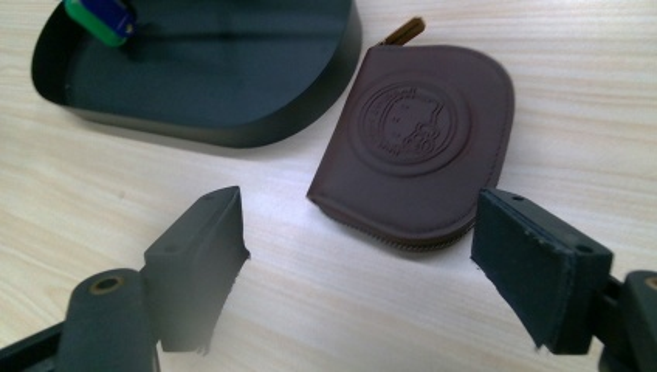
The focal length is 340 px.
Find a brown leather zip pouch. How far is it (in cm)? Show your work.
Location: (414, 155)
Opposite edges: (381, 237), (460, 49)
Apparent size = sqrt((460 - 381)^2 + (237 - 49)^2) = 204 px
True size: about 10.5 cm
Distance from the camera = focal length * true size / apparent size = 340 * 10.5 / 204 = 17.5 cm
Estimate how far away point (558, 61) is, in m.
0.182
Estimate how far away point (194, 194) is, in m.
0.226
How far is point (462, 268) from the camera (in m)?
0.163
